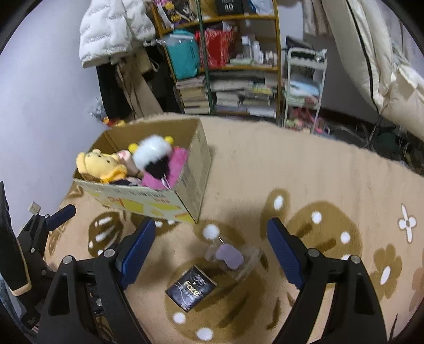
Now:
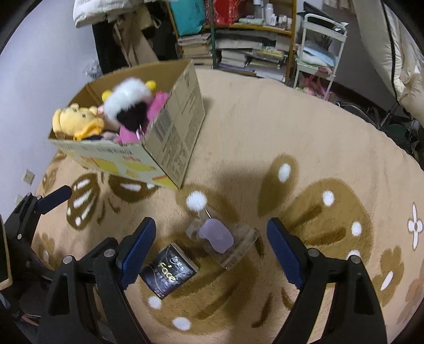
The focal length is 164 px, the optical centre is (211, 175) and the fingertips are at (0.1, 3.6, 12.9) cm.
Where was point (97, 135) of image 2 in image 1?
[123, 179]
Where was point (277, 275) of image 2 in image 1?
[281, 282]
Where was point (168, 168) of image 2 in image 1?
[190, 207]
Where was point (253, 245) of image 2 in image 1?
[259, 261]
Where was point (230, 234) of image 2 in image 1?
[240, 253]
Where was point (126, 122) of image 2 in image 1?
[153, 171]
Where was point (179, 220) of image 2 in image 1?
[198, 247]
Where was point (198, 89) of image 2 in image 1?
[205, 141]
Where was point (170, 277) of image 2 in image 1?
[194, 292]
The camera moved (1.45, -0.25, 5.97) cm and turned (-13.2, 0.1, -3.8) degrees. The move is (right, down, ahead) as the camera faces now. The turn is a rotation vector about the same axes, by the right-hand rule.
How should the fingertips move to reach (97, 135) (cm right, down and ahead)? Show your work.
In image 1: (123, 179)
Lens distortion: too large to triangulate
Depth ≈ 18.8 cm
Right of the camera ≈ -16.4 cm
Down from the camera ≈ -5.9 cm
Offset = (right, down, depth) - fingertips = (-16.4, -5.9, 18.8) - (0.1, 3.6, 12.9) = (-16.5, -9.5, 5.9) cm
Between the fingers? no
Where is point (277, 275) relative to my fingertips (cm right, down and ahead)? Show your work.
In image 1: (281, 282)
Lens distortion: too large to triangulate
Depth ≈ 15.8 cm
Right of the camera ≈ 7.9 cm
Down from the camera ≈ 12.0 cm
Offset = (right, down, depth) - fingertips = (7.9, 12.0, 15.8) - (0.1, 3.6, 12.9) = (7.8, 8.4, 2.9) cm
Between the fingers? no
